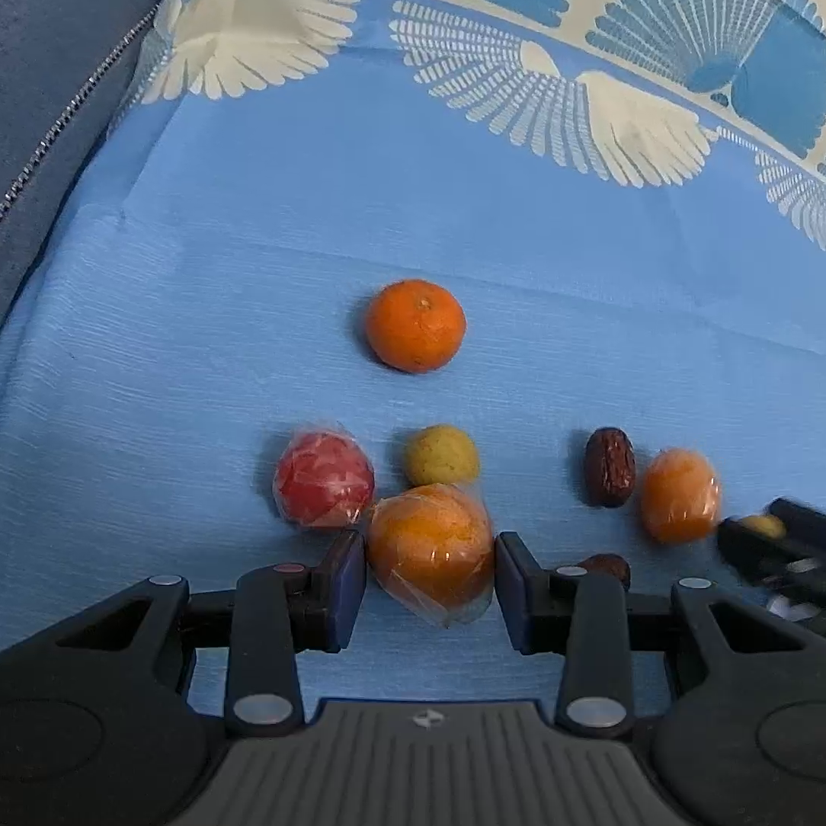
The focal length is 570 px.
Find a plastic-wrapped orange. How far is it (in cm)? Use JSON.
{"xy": [430, 542], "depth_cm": 13.8}
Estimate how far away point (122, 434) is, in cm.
17.4
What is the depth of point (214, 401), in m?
0.193
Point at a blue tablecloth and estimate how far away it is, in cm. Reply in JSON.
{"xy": [526, 202], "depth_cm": 29.9}
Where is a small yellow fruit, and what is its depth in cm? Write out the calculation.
Pixel: (441, 453)
Edge pixels: (401, 456), (479, 456)
Apparent size = 479 - 401 = 78 px
Actual size ≈ 2.7 cm
Distance = focal length × actual size / apparent size = 570 × 2.7 / 78 = 19.7 cm
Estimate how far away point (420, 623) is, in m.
0.178
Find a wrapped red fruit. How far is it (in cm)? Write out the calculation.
Pixel: (323, 478)
Edge pixels: (273, 479), (374, 479)
Apparent size = 374 - 273 = 101 px
Actual size ≈ 3.2 cm
Distance = focal length × actual size / apparent size = 570 × 3.2 / 101 = 18.1 cm
